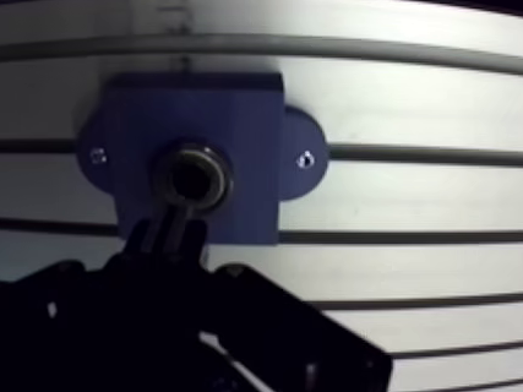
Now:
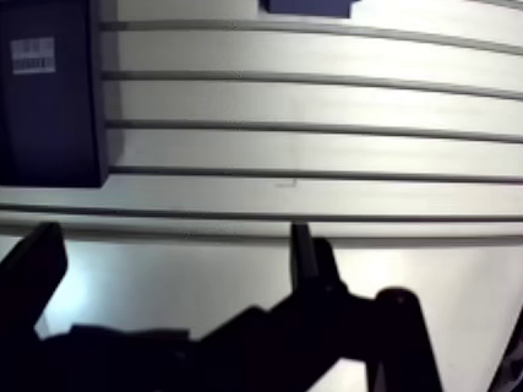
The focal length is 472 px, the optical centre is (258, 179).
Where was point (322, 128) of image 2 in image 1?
hidden
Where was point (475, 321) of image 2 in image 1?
out of view
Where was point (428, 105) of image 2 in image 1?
[416, 325]
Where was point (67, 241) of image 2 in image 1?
out of view
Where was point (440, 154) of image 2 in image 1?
[427, 373]
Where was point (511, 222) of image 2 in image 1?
out of view
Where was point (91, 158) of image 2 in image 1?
out of view
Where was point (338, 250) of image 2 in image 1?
out of view
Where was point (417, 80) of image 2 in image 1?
[402, 297]
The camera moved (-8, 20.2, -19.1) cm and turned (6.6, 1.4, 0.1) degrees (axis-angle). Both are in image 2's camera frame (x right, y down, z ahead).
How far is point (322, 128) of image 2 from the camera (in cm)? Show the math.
Match in image 1: hidden, so can't triangulate
Estimated depth ≈ 47.5 cm
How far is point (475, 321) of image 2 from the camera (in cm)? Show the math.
Match in image 1: out of view, so can't triangulate
Estimated depth ≈ 55.5 cm
